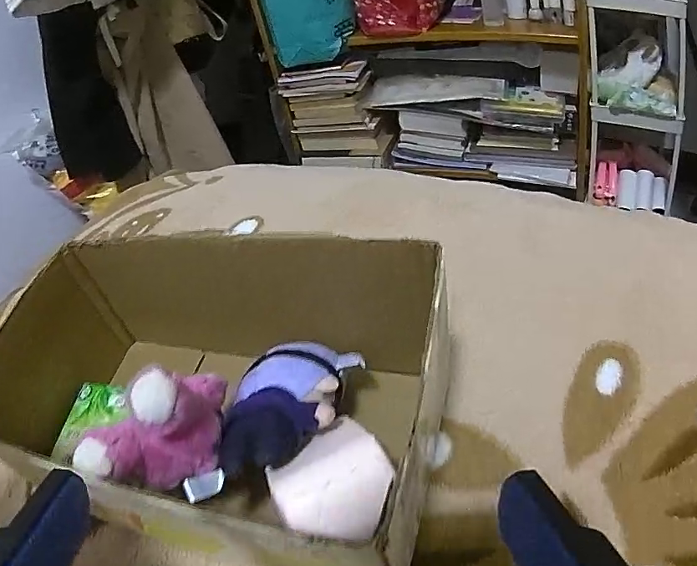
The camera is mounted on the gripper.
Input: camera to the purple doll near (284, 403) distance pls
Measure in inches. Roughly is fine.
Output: About 9 inches from the camera.
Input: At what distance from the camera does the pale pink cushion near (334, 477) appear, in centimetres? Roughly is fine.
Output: Estimated at 20 centimetres.
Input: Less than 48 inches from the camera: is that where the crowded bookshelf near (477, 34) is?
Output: Yes.
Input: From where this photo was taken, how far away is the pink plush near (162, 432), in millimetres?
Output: That's 197 millimetres.
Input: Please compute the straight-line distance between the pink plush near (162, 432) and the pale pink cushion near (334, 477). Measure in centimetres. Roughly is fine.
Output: Around 7 centimetres.
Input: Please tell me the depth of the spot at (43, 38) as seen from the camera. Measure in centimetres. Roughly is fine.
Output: 91 centimetres from the camera.
